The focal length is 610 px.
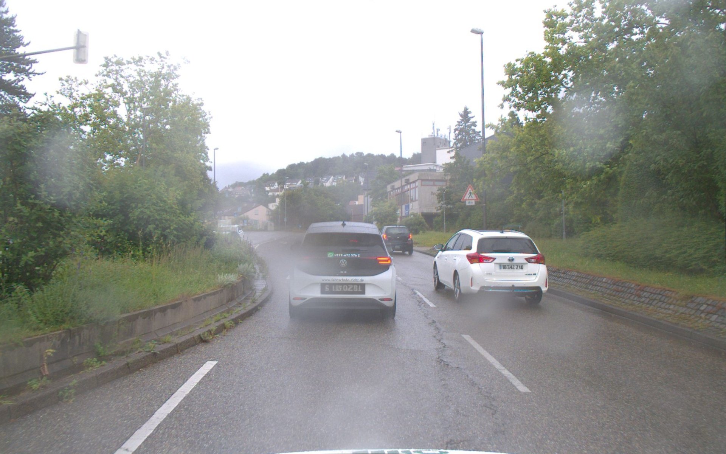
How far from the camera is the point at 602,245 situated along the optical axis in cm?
1707

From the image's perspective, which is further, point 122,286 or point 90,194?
point 122,286

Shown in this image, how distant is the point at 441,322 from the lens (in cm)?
979

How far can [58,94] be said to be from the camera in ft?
194

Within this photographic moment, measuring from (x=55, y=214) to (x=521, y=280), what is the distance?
26.2 ft

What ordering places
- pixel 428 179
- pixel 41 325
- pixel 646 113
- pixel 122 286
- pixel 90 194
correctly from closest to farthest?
pixel 41 325, pixel 90 194, pixel 122 286, pixel 646 113, pixel 428 179

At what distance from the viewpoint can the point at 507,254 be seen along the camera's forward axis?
1140cm

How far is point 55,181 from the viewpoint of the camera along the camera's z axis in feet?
21.3

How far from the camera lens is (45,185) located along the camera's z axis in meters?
6.73

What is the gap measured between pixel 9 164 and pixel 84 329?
1862 millimetres

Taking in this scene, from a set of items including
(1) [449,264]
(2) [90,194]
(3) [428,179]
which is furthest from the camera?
(3) [428,179]

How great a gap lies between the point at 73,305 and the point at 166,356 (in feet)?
3.92

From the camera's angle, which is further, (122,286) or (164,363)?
(122,286)

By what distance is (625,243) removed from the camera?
15574mm

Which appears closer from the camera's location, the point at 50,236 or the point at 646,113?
the point at 50,236

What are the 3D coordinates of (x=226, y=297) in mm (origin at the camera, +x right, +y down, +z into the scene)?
(-2401, 1199, 10287)

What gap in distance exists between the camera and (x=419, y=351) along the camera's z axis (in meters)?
7.51

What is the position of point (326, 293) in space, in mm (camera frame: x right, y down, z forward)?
(-629, 993, 9147)

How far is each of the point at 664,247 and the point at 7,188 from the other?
12.4 meters

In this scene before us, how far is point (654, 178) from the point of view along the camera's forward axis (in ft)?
54.6

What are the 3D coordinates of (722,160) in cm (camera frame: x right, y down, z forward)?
(669, -113, 1154)

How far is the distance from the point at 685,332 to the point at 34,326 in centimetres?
847

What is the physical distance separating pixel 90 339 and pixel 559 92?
20192 mm
